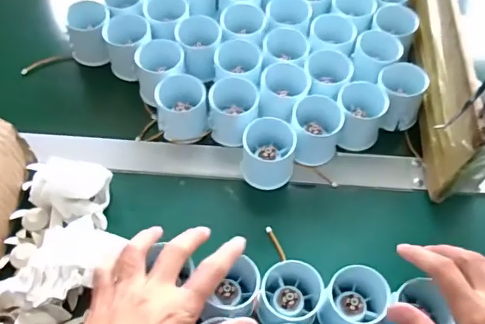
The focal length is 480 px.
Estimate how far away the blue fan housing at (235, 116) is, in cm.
51.2
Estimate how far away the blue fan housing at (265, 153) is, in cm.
48.5
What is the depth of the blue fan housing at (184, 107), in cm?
51.8
